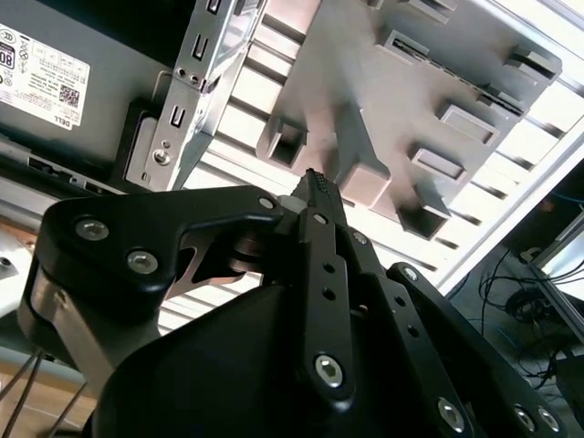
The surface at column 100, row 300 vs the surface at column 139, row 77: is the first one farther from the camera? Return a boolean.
False
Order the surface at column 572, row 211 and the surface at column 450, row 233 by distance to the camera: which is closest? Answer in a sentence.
Comparing the surface at column 572, row 211 and the surface at column 450, row 233, the smaller distance from the camera belongs to the surface at column 450, row 233.
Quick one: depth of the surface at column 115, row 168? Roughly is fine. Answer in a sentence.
The z-distance from the camera to the surface at column 115, row 168 is 210 millimetres.
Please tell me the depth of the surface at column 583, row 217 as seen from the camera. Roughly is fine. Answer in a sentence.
The range from the camera to the surface at column 583, row 217 is 1071 millimetres.
